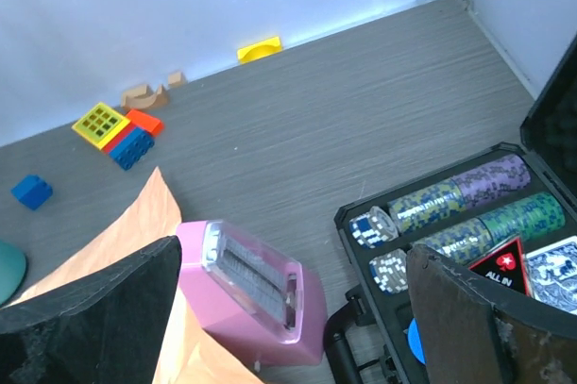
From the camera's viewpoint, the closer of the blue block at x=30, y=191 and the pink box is the pink box.
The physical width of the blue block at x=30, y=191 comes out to 4 cm.
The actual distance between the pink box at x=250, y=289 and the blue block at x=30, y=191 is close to 49 cm.
